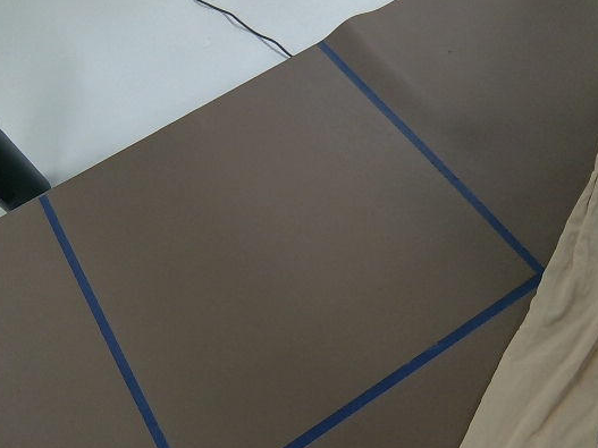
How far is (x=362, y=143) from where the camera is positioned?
623 mm

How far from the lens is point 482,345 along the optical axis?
50.5 cm

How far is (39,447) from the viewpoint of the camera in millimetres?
484

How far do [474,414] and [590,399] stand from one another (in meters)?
0.100

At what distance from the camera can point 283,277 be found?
1.805 ft

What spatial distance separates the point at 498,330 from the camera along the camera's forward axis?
1.676 feet

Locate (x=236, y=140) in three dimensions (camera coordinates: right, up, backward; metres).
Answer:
(-0.075, 0.101, -0.638)

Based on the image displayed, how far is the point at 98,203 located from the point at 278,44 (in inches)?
16.06

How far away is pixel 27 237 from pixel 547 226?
569 millimetres

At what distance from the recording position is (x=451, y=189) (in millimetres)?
586

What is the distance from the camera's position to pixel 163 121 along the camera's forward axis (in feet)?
2.597

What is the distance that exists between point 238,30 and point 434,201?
0.477 metres

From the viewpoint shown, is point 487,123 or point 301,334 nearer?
point 301,334

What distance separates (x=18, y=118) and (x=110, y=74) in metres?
0.159

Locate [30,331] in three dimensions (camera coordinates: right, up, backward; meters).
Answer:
(-0.282, -0.113, -0.539)

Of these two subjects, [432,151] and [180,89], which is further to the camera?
[180,89]

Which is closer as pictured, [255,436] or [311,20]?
[255,436]

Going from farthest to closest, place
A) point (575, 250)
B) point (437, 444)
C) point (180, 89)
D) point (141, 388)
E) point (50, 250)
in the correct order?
point (180, 89) > point (50, 250) > point (575, 250) > point (141, 388) > point (437, 444)

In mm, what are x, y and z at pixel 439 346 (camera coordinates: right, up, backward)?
(135, -118, -507)

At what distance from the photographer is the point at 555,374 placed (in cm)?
48.2

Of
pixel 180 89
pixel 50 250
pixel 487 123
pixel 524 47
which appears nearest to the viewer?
pixel 50 250

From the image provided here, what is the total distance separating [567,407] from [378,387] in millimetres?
165

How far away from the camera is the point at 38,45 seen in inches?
34.97
